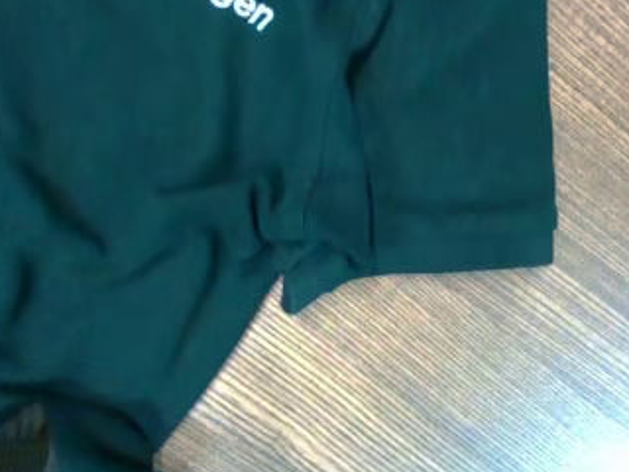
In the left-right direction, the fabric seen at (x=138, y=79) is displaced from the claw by 3.4 in left.
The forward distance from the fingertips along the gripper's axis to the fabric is 6.6 in.
